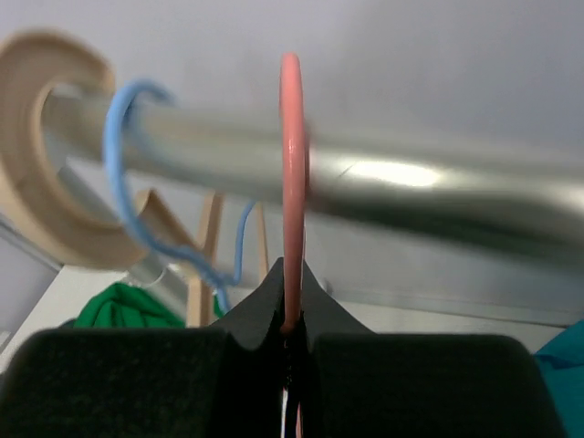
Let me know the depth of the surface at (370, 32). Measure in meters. That's 0.267 meters.
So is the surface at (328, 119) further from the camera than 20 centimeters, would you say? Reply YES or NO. YES.
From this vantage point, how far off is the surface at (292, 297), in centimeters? Around 9.2 centimeters.
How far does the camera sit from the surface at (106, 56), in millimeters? 341 millimeters from the camera.
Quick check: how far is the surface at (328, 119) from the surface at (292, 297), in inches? I get 10.8 inches.
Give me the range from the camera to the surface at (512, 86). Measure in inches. Estimated at 10.7 inches.
